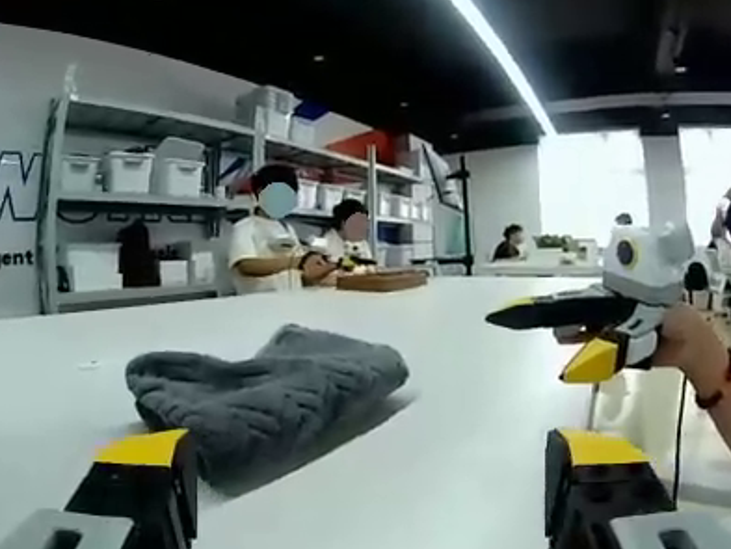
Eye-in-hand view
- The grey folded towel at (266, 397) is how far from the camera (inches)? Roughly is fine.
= 11
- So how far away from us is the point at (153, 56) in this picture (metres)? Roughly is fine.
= 2.50
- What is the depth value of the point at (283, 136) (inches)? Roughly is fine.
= 117
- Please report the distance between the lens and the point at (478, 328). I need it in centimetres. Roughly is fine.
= 75
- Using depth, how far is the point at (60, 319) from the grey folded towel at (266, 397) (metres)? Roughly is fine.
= 0.88
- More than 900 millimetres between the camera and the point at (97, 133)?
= yes
